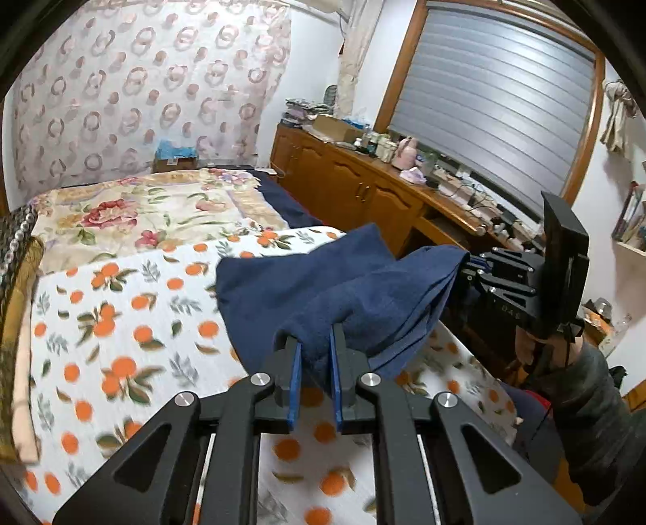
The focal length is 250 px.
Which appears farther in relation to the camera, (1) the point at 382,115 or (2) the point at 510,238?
(1) the point at 382,115

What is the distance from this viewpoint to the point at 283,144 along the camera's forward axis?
6.206ft

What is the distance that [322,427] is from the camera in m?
0.187

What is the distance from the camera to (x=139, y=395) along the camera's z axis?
5.92 inches

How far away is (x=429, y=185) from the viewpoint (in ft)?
4.444

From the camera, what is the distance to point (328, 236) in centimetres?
42.7

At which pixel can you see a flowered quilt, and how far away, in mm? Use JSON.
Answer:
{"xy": [141, 209], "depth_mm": 753}

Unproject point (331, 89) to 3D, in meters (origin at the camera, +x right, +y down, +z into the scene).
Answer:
(0.130, -1.604, 1.771)

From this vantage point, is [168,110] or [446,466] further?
[168,110]

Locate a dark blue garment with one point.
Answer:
(323,286)

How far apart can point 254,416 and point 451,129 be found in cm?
180.7

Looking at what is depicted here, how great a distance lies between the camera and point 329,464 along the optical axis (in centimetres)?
16.0

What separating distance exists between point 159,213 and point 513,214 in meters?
1.729

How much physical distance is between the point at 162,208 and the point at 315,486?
0.968 metres

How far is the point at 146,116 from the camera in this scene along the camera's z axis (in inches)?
46.05

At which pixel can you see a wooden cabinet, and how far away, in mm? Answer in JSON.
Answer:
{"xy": [363, 190], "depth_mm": 1394}

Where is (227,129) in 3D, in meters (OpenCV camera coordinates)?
(-0.680, -1.090, 1.611)

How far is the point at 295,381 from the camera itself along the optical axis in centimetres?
8.4

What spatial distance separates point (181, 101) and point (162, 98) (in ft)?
0.500

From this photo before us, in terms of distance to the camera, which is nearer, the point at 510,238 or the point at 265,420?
the point at 265,420

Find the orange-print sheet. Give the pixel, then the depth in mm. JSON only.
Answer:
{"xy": [120, 323], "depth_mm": 191}
